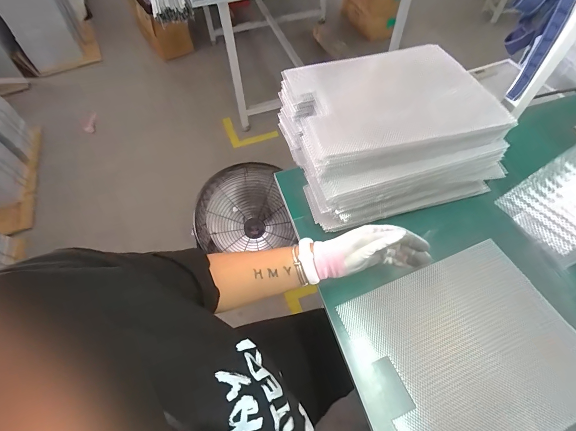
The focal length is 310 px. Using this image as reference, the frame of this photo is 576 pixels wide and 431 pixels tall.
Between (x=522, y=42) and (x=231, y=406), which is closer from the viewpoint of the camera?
(x=231, y=406)

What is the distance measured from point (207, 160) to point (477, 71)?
1.56m

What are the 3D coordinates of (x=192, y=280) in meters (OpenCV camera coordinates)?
(-0.133, 0.092, 0.428)

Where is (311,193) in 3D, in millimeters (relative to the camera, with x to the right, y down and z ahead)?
(48, -45, 636)

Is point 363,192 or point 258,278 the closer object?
point 258,278

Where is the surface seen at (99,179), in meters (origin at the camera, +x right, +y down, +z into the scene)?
(-1.197, -0.229, 1.947)

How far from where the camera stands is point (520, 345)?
0.50 metres

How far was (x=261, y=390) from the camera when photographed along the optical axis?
309 millimetres

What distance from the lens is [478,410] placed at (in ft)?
1.48

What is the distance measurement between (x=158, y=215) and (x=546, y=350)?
6.766ft

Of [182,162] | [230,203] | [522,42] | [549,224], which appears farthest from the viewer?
[182,162]

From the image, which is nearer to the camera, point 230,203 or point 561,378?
point 561,378

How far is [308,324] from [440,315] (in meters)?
0.32

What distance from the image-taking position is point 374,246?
16.36 inches

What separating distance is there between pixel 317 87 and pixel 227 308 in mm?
485

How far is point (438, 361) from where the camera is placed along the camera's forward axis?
49.4cm

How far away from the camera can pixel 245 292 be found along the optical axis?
457mm

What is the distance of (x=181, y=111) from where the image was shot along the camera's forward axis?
73.18 inches

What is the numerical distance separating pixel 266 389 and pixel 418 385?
0.955ft

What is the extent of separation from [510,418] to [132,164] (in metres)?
2.12

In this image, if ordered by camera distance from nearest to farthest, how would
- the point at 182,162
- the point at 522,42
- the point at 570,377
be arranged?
the point at 570,377 → the point at 522,42 → the point at 182,162

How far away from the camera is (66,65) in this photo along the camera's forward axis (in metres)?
2.22

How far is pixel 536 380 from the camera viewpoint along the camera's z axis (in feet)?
1.52
